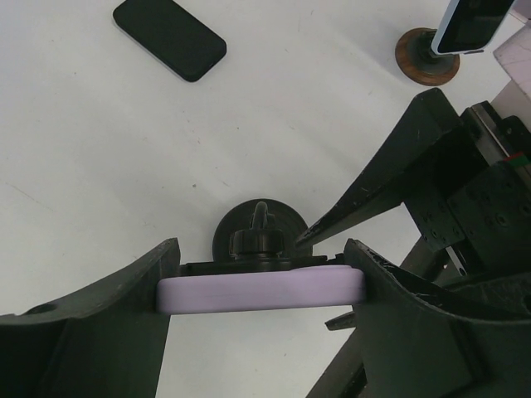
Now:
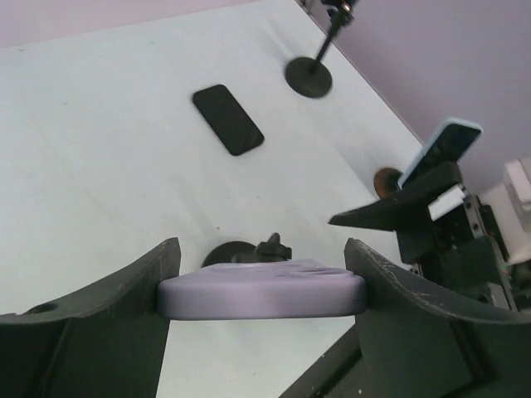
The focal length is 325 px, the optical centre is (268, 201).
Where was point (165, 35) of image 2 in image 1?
out of view
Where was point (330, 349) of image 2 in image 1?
hidden
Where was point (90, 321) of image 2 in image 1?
on the gripper
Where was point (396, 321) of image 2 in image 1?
on the gripper
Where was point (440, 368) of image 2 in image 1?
on the gripper
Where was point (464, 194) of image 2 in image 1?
moved
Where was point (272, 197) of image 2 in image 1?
[257, 123]
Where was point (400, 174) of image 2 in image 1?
[432, 34]
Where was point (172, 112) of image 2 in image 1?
[94, 47]
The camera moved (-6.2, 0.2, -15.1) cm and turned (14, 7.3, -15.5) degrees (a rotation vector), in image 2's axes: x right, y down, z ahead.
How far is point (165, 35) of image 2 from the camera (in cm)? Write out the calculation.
In image 1: out of view, so can't triangulate
Estimated depth ≈ 66.1 cm
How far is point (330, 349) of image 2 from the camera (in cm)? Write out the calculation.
In image 1: hidden, so can't triangulate
Estimated depth ≈ 49.1 cm
